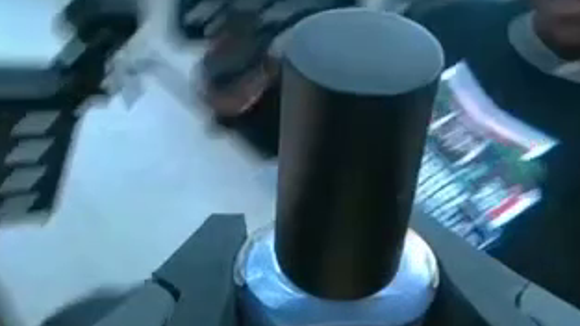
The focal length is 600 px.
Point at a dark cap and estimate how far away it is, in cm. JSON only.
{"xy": [364, 58], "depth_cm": 6.5}
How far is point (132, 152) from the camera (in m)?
2.27
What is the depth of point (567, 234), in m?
0.59
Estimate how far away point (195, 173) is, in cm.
229.8
